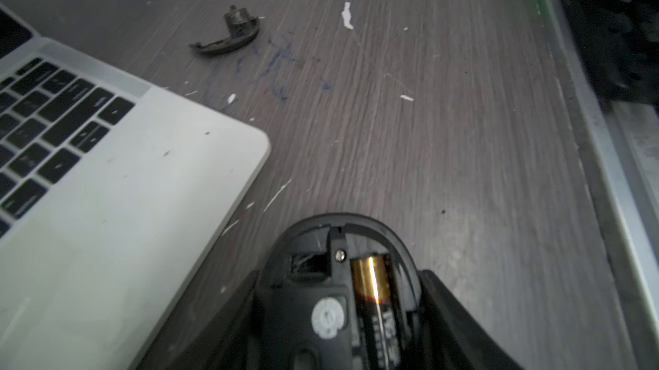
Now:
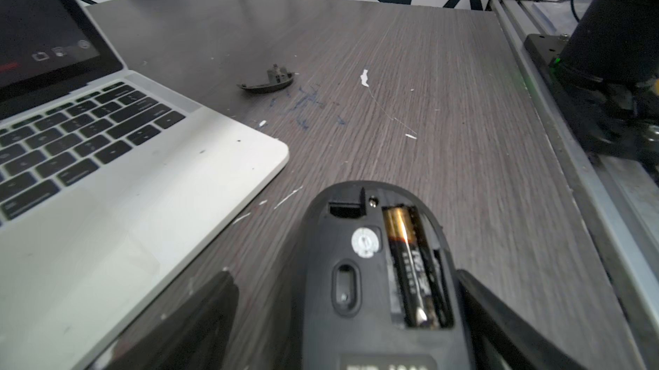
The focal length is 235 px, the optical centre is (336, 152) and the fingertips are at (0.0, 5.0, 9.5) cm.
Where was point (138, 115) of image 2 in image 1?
[74, 108]
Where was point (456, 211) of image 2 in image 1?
[459, 190]
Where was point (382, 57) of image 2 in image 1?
out of view
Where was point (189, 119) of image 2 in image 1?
[140, 107]
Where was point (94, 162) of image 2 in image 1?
[39, 183]
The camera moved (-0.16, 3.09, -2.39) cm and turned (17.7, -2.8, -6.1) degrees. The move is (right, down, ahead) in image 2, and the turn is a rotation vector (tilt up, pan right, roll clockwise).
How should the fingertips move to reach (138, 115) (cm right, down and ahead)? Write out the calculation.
Same point in image 1: (74, 108)
Lens distortion: small
Without the rotation = (74, 108) rotated by (-17.7, 2.8, 6.1) degrees = (106, 156)
Shift in y = 156 − 115 = 41 px
Pixels from centre = 156 − 152 = 4 px
Depth = (focal length × move down − pixels from centre × move ahead) / shift = (235 × 3.09 − 4 × (-2.39)) / 41 = (726.15 − (-9.56)) / 41 = 735.71 / 41 = 17.9 cm
Right of the camera ≈ -15.2 cm
Down from the camera ≈ -2.7 cm
From the fingertips = (right, down, depth) − fingertips = (-15.2, -2.7, 17.9) − (0.0, 5.0, 9.5) = (-15.2, -7.7, 8.4) cm
Between the fingers? no
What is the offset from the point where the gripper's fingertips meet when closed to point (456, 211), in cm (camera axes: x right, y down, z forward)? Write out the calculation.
Same point in image 1: (459, 190)
Lens distortion: small
Without the rotation = (459, 190) rotated by (-17.7, 2.8, 6.1) degrees = (480, 290)
Shift in y = 290 − 211 = 79 px
Pixels from centre = 290 − 152 = 138 px
Depth = (focal length × move down − pixels from centre × move ahead) / shift = (235 × 3.09 − 138 × (-2.39)) / 79 = (726.15 − (-329.82)) / 79 = 1055.97 / 79 = 13.4 cm
Right of the camera ≈ 6.8 cm
Down from the camera ≈ 3.2 cm
From the fingertips = (right, down, depth) − fingertips = (6.8, 3.2, 13.4) − (0.0, 5.0, 9.5) = (6.8, -1.8, 3.9) cm
Between the fingers? no
